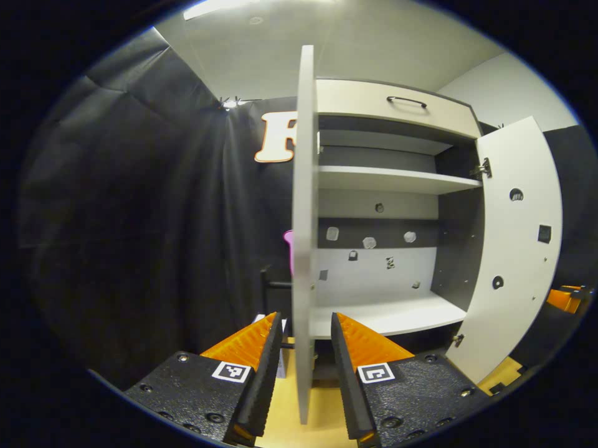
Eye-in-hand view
**Which object lies further away from the lens, the point at (232, 162) or the point at (180, 337)?**
the point at (232, 162)

**How far back from the point at (151, 148) is the point at (257, 205) along the optical axis?**
39.8 centimetres

**ok so the point at (267, 222) and the point at (384, 323), which one is further away from the camera in this shot**
the point at (267, 222)

